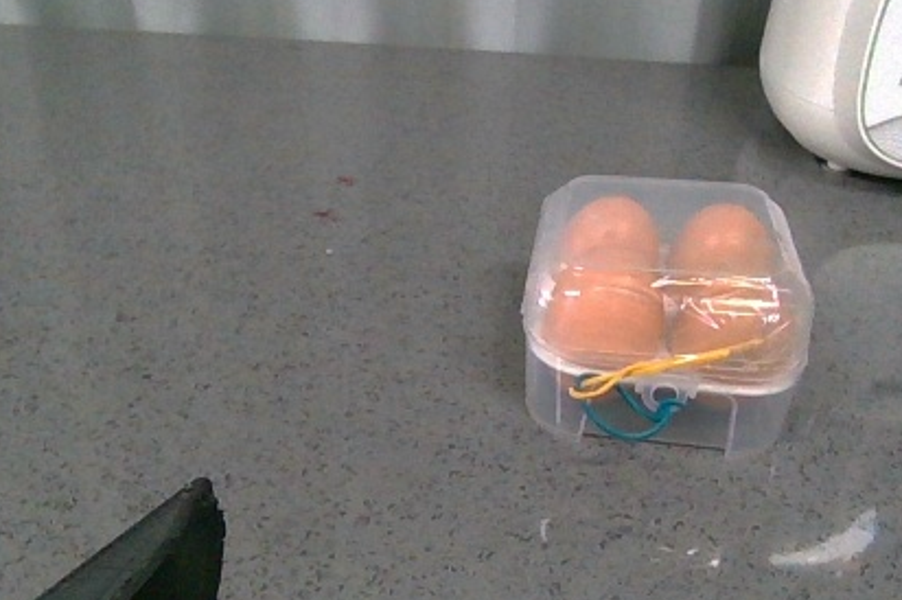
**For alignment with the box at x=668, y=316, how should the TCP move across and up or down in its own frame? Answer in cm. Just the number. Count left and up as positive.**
[-5.0, -7.8]

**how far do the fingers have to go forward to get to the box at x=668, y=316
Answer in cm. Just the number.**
18.7

